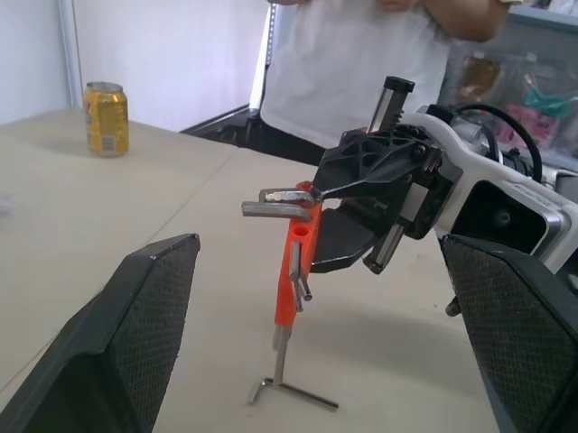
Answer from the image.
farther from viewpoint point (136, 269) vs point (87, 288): point (87, 288)
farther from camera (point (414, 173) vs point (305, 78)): point (305, 78)
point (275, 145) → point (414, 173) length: 73.4 cm
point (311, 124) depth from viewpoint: 81.7 cm
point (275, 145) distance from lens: 88.1 cm
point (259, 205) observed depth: 12.1 cm
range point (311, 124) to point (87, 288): 60.6 cm
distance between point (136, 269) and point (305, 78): 78.2 cm
